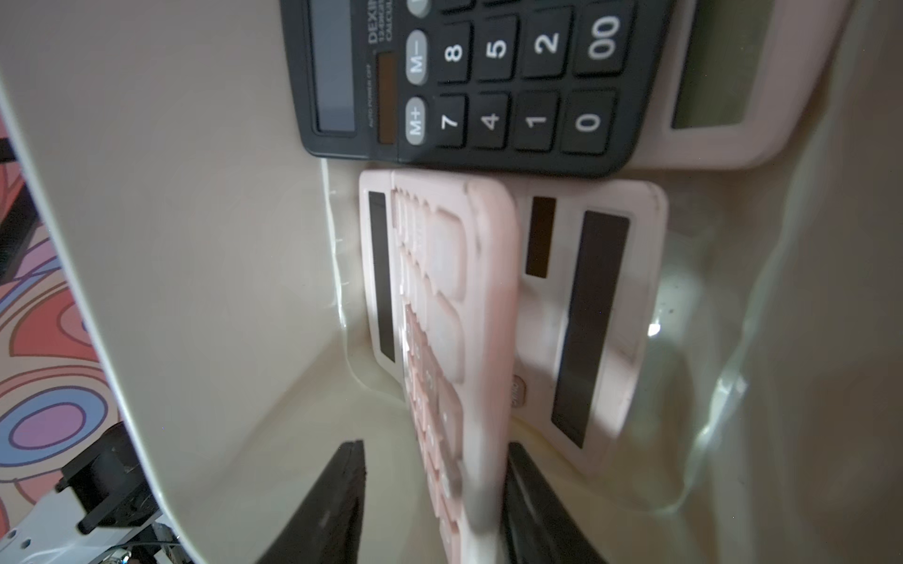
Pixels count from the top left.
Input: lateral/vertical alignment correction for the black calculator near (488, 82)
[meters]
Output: 0.018 metres right, then 0.097 metres up
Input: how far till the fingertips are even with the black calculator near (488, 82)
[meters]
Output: 0.071 metres
